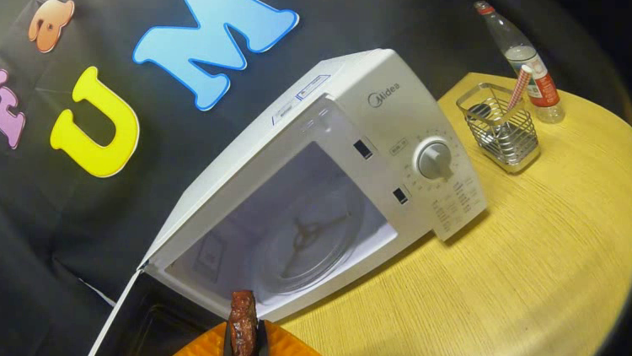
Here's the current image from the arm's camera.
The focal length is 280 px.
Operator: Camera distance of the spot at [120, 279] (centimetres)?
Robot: 70.8 centimetres.
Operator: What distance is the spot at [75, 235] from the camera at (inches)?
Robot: 25.0 inches.
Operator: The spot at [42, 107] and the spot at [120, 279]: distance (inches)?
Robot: 29.2 inches.
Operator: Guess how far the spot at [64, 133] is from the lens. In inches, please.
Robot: 21.9 inches.
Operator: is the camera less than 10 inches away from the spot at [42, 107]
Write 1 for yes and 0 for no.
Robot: 0
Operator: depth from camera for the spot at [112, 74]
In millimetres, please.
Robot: 533 millimetres.
